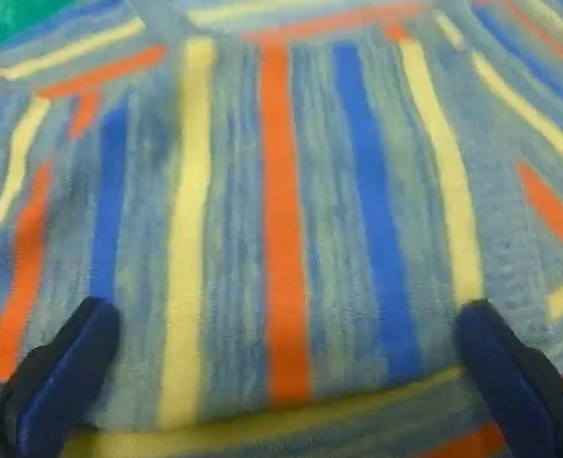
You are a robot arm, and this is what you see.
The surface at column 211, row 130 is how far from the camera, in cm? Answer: 14 centimeters
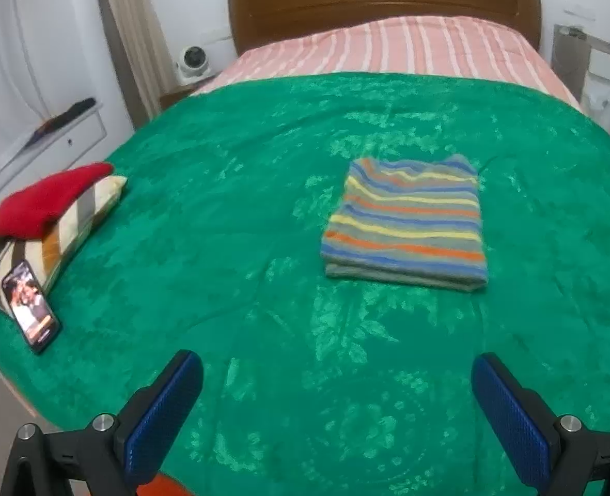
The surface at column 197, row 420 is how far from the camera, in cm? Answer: 25 centimeters
